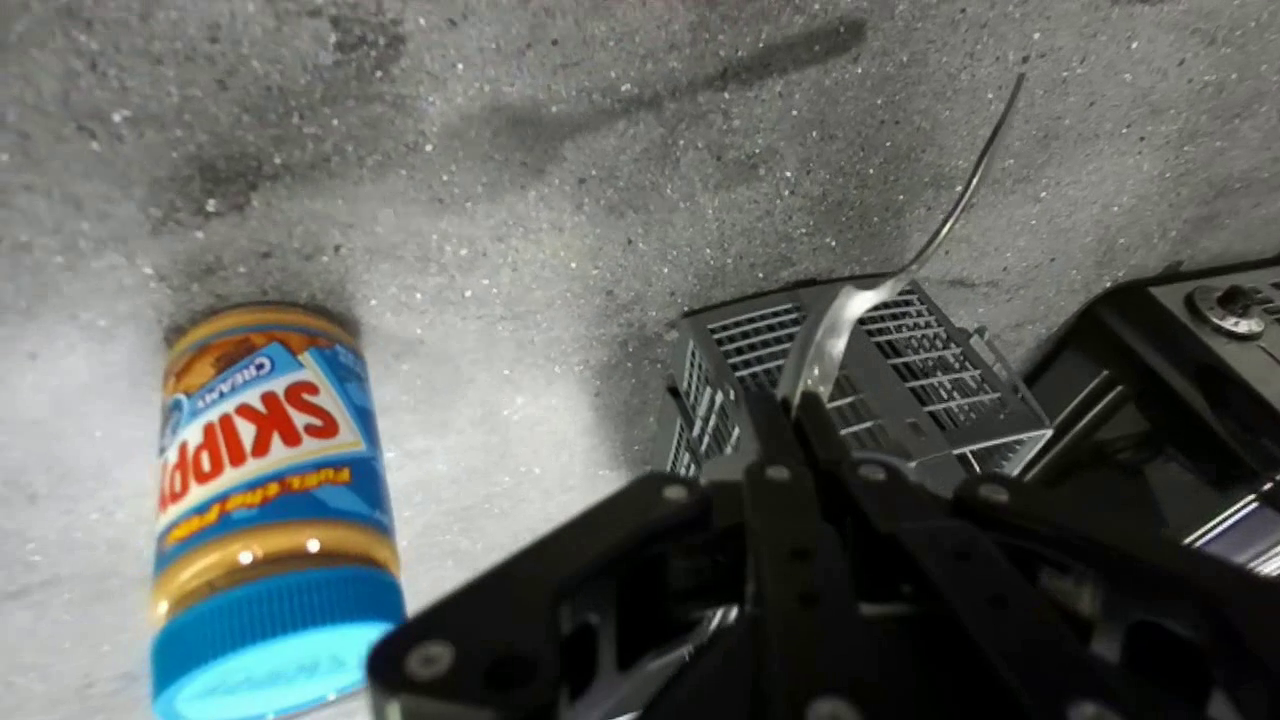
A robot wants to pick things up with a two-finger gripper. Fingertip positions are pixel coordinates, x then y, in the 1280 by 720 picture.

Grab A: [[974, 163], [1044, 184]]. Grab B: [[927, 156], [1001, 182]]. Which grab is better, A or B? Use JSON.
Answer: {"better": "B", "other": "finger_hits_object"}

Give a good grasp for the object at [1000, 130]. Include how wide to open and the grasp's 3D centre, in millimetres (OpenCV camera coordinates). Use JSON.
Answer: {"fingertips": [[935, 159], [1001, 170]], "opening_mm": 50, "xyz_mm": [162, -99, 367]}

